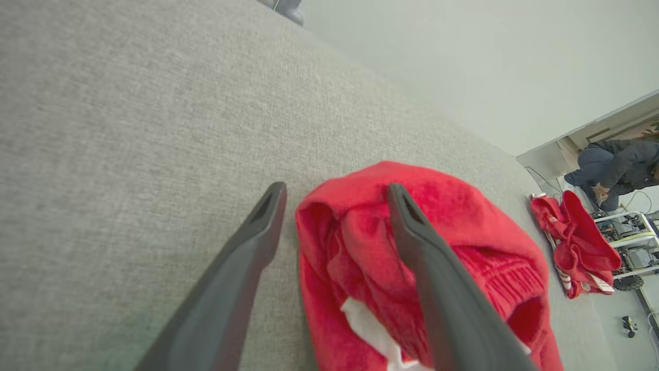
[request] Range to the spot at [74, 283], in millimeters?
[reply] Approximately 80 mm.
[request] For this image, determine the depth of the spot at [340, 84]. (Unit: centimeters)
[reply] That's 22.8 cm.
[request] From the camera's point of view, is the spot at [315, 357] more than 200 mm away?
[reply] No.
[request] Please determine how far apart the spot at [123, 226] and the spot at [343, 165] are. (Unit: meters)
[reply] Roughly 0.125 m.
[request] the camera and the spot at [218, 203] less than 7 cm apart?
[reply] No.
